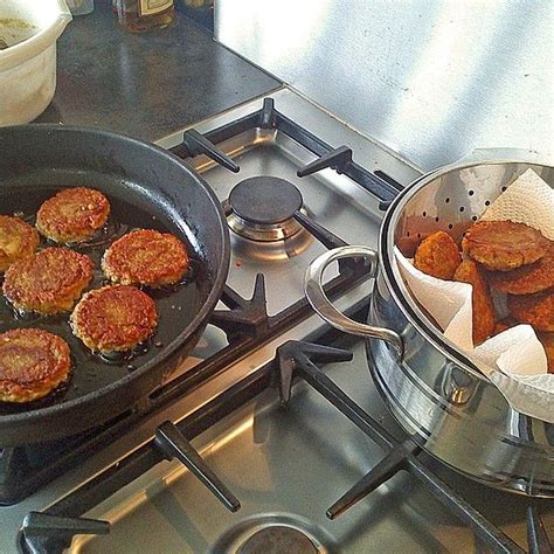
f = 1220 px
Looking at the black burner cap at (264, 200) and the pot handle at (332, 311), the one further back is the black burner cap.
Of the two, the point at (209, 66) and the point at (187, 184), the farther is the point at (209, 66).
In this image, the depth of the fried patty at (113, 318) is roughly ninety-eight centimetres.
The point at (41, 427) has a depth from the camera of eighty-four centimetres.
